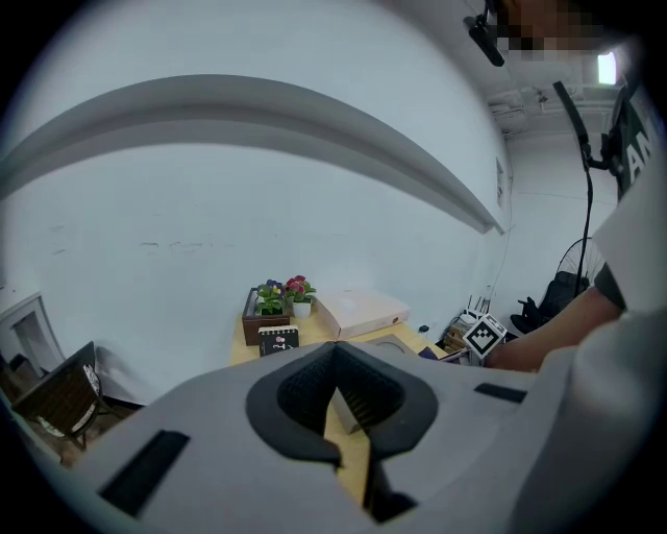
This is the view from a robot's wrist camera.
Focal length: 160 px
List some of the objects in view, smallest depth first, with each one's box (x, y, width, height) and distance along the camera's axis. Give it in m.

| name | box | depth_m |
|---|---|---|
| brown wooden planter box | [242, 288, 48, 58] | 0.369 |
| green potted plant | [256, 280, 30, 36] | 0.424 |
| white cardboard box | [316, 290, 94, 50] | 0.506 |
| green potted plant | [286, 275, 30, 43] | 0.517 |

